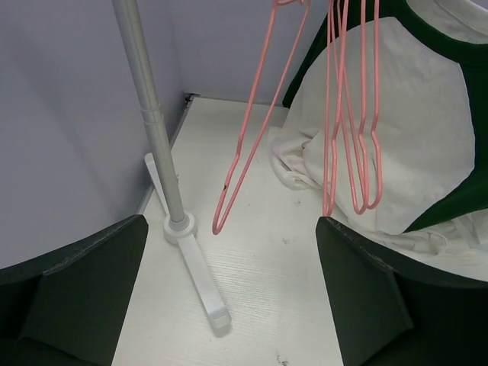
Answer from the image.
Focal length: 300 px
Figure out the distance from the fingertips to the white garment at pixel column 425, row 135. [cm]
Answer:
42.2 cm
